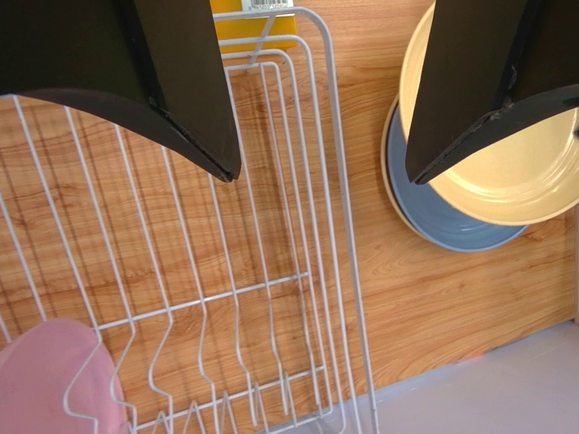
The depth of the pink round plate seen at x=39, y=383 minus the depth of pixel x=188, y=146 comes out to 15.8 cm.
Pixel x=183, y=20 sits 9.2 cm from the camera.
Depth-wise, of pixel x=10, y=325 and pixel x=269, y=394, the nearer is pixel x=10, y=325.
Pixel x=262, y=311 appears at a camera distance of 39.1 cm.
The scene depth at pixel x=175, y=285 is 36.7 cm.
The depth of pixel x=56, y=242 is 33.8 cm.
